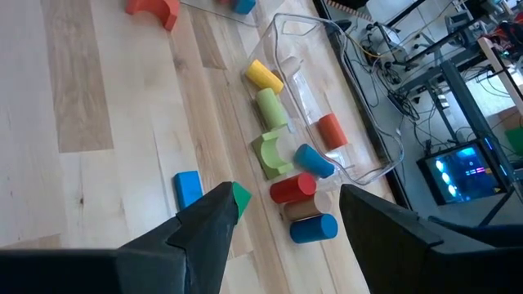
The left/right displacement of the yellow cylinder at (258, 73) relative to the tool tip is 2.2 cm to the left.
The left/right displacement of the red cylinder at (295, 189) relative to the tool tip is 2.7 cm to the right.
The left/right displacement of the blue cylinder at (315, 229) relative to the tool tip is 5.1 cm to the right.
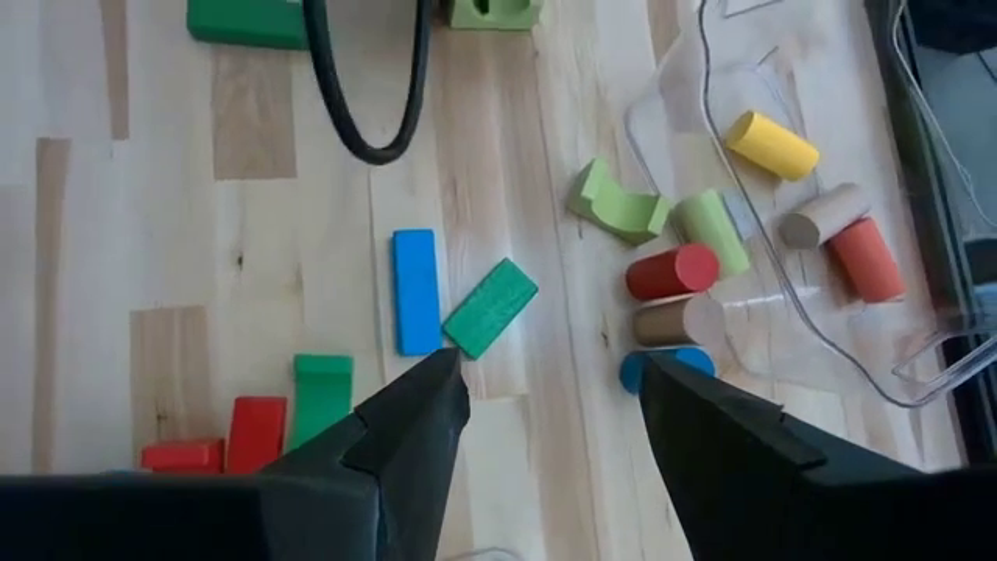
The left/right displacement of the yellow cylinder at (770, 145) relative to the tool tip is 18.0 cm to the right.
The left/right displacement of the orange cylinder at (860, 248) relative to the tool tip is 25.2 cm to the right.
The left/right displacement of the block at (489, 309) relative to the tool tip is 2.1 cm to the left.
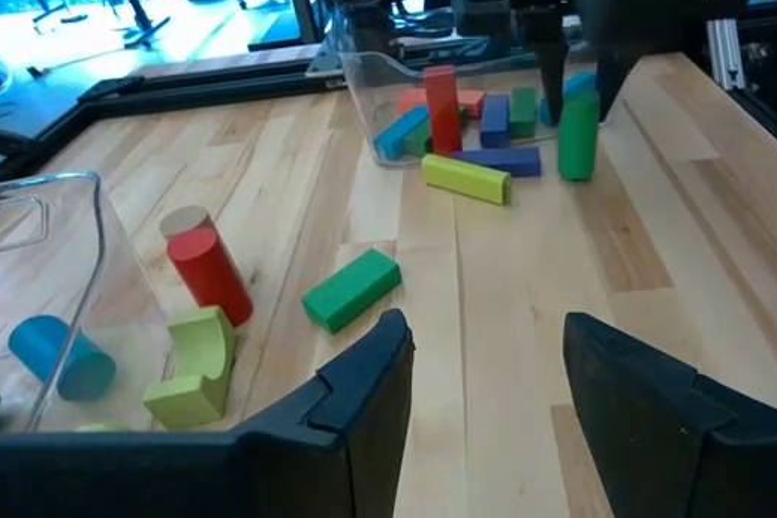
The left/right displacement of the blue cylinder at (38, 337) relative to the tool tip is 24.6 cm to the left.
The left/right displacement of the green bar at (580, 111) relative to the tool tip is 8.8 cm to the right.
The left/right displacement of the green block at (367, 279) relative to the tool tip is 5.9 cm to the left.
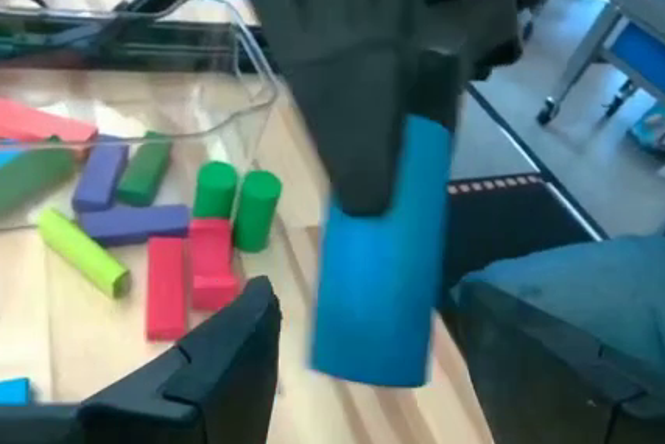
The left/right displacement of the blue cylinder at (382, 251) relative to the tool tip is 0.3 cm to the right.
The left/right displacement of the green block at (147, 169) relative to the tool tip is 13.9 cm to the left.
The left/right displacement of the yellow-green bar at (63, 236) relative to the tool tip is 18.4 cm to the left.
